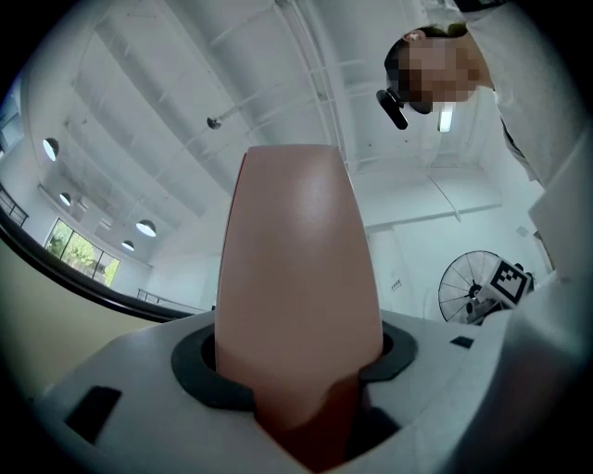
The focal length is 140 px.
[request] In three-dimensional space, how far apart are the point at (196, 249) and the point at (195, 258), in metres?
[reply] They're about 0.26 metres apart.
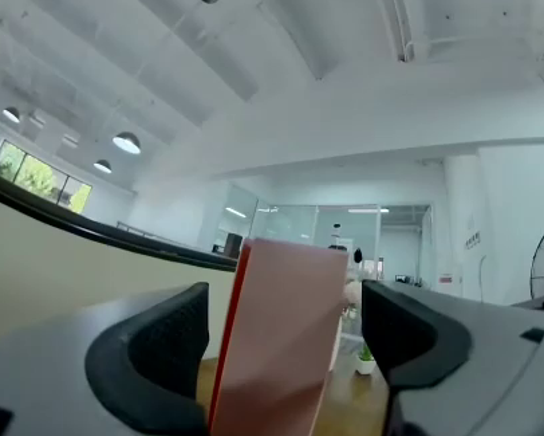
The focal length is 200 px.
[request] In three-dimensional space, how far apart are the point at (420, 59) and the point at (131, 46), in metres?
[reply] They're about 4.25 metres apart.
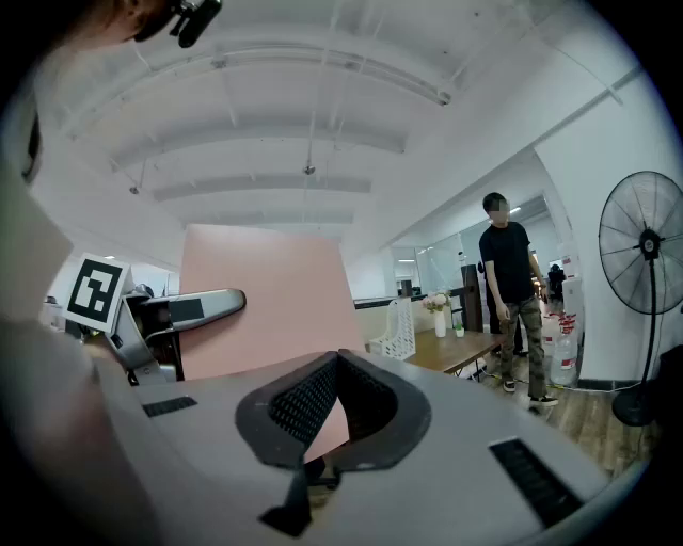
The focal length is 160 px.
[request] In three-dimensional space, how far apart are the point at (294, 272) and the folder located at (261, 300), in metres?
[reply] They're about 0.06 metres apart.
